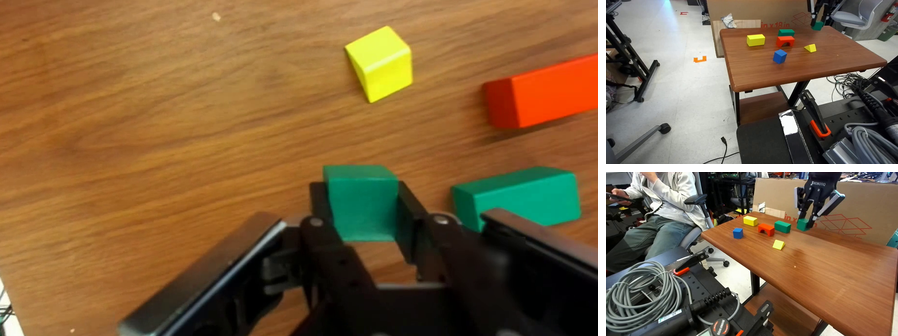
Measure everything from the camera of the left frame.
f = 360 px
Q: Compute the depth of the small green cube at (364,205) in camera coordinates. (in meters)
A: 0.158
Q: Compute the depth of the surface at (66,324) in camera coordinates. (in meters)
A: 0.247
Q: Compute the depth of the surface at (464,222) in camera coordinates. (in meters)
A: 0.225
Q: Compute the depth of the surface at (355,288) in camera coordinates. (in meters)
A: 0.086
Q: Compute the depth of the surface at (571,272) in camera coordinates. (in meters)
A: 0.099
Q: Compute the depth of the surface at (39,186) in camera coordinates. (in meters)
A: 0.234
